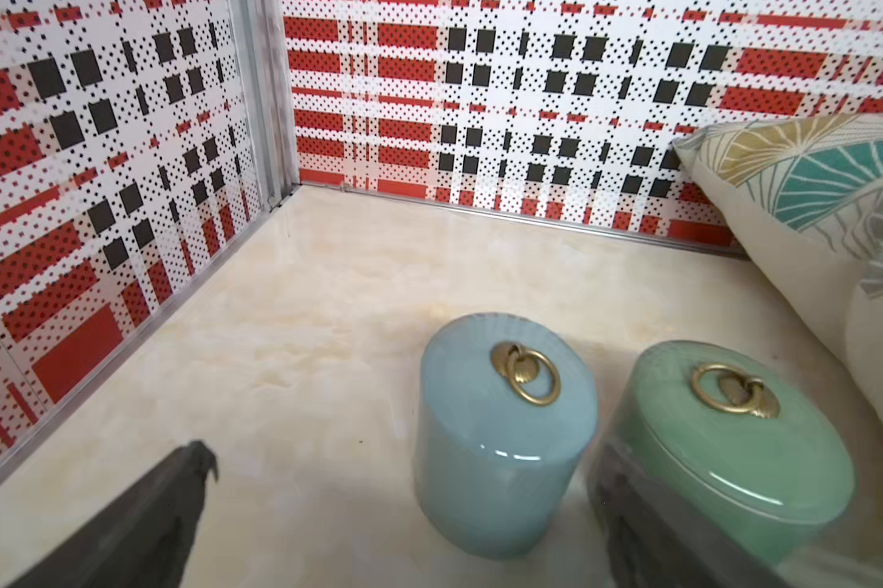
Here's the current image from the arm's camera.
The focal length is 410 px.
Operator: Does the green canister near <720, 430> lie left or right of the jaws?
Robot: It's right for the green canister near <720, 430>.
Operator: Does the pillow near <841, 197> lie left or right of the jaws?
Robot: It's right for the pillow near <841, 197>.
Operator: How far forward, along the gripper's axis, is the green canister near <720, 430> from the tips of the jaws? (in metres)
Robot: 0.049 m forward.
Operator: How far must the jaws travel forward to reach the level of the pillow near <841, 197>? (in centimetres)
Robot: The pillow near <841, 197> is 18.3 cm ahead.
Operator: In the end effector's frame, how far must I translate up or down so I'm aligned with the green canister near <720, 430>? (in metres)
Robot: The gripper should go 0.050 m down.
